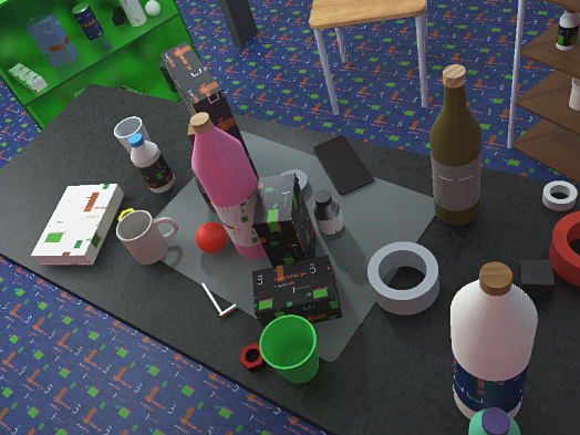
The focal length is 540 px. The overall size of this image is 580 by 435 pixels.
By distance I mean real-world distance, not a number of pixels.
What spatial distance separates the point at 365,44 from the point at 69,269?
200.1 cm

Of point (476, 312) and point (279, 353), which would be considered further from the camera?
point (279, 353)

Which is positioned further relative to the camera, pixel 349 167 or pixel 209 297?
pixel 349 167

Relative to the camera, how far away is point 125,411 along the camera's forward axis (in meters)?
1.730

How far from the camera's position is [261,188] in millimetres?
881

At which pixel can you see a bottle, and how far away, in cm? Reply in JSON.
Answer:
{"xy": [227, 183], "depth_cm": 85.4}

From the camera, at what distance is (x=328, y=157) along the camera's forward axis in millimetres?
1121

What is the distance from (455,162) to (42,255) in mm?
837

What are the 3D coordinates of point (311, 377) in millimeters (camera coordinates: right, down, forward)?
(33, 248, 836)

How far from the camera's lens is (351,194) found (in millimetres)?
1054

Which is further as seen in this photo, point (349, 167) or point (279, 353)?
point (349, 167)

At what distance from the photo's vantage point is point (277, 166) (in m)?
1.154

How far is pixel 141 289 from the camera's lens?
1.036 meters

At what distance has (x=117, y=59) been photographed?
2.231 m

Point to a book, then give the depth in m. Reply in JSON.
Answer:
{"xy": [79, 225], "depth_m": 1.143}

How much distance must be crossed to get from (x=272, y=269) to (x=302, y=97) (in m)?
1.745

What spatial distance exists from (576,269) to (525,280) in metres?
0.074

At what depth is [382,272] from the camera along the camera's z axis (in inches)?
35.68

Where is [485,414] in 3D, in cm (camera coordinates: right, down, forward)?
(22.2, 22.4, 62.2)
